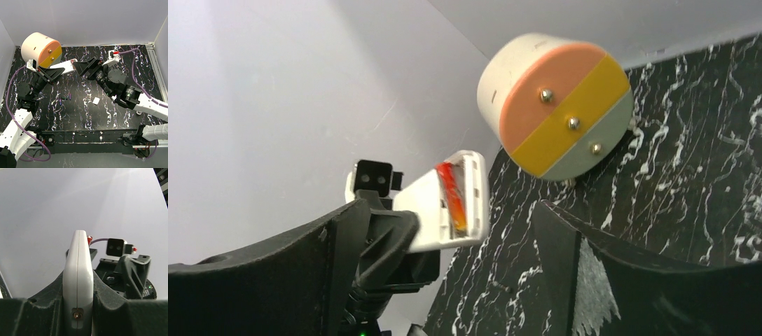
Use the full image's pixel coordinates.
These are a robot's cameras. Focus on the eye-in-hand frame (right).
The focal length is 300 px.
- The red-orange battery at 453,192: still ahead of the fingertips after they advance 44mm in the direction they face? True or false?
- False.
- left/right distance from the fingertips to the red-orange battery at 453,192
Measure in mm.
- Right 1mm.
